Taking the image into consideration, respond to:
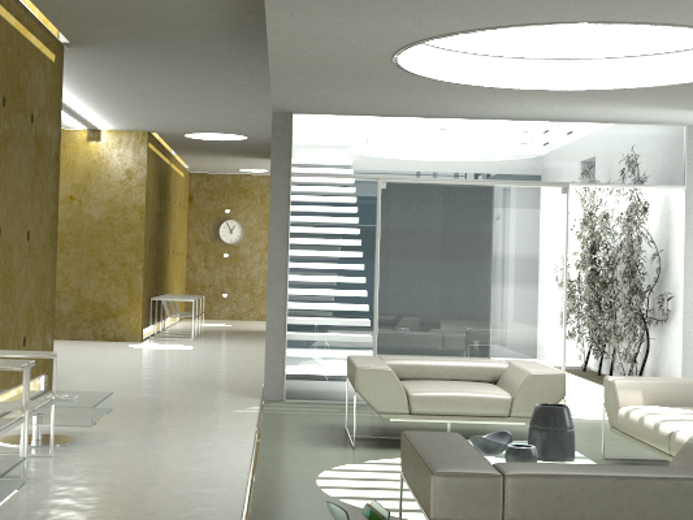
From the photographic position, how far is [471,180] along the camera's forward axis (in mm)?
10834

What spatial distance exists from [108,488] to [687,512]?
3436mm

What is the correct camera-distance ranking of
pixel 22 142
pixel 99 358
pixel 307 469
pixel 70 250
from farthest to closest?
pixel 70 250, pixel 99 358, pixel 22 142, pixel 307 469

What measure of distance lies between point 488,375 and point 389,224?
2394mm

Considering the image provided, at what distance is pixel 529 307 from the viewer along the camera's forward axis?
10881 mm

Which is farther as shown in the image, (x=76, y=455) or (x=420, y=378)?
(x=420, y=378)

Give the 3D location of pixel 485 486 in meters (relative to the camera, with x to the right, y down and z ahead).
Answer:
(0.47, 0.77, 3.97)

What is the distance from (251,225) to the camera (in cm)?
2584

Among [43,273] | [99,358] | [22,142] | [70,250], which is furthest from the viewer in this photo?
[70,250]

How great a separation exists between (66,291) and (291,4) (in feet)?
40.2

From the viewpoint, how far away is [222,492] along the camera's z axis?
6.38 metres

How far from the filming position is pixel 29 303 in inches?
385

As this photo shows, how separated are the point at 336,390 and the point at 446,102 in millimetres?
2893

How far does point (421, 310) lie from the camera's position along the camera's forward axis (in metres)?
10.8

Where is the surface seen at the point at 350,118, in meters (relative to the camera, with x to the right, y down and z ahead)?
(0.03, -1.33, 10.83)

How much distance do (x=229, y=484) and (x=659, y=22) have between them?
359cm

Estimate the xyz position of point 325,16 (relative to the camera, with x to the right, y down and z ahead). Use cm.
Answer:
(-12, -140, 660)

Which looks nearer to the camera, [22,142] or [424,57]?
[424,57]

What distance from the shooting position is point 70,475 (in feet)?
22.0

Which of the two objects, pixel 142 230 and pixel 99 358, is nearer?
pixel 99 358

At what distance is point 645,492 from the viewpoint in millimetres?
3994

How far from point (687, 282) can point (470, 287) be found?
2.04m

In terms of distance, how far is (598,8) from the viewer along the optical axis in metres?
6.29
